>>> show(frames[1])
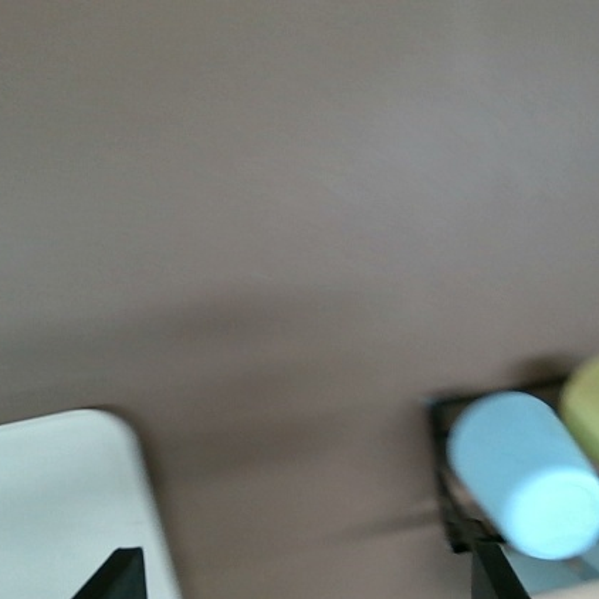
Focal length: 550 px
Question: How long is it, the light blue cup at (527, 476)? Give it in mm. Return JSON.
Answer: {"result_mm": 111}

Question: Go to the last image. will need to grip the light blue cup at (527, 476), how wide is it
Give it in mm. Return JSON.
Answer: {"result_mm": 66}

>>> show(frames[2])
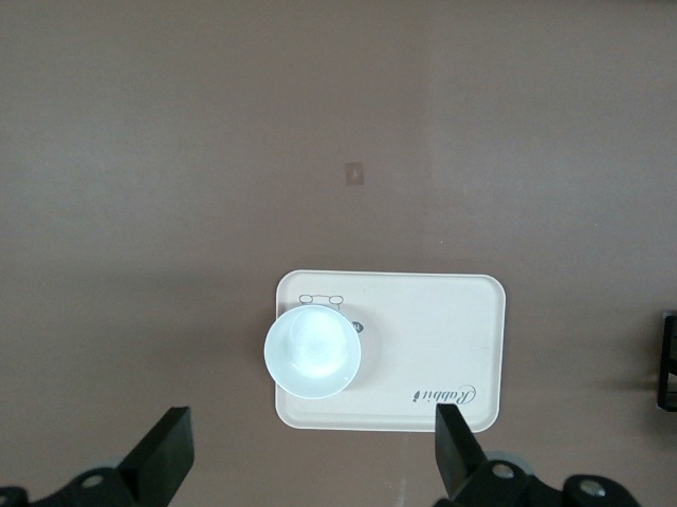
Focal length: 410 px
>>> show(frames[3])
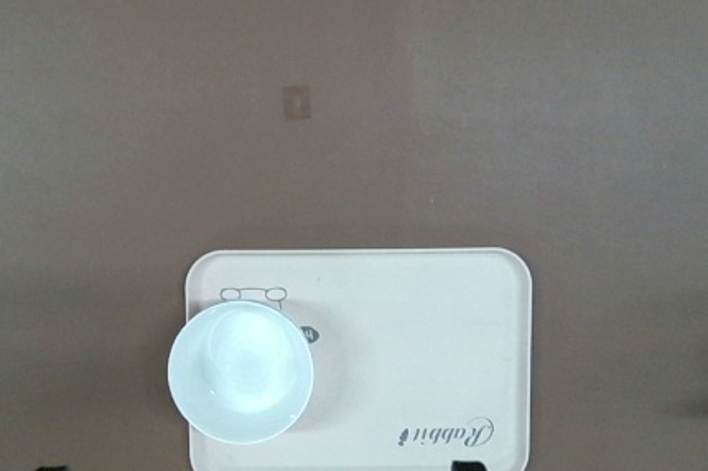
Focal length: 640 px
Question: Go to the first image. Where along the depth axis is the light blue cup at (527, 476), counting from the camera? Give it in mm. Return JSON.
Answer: {"result_mm": 294}

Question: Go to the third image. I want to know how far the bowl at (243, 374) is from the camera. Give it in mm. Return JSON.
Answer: {"result_mm": 560}

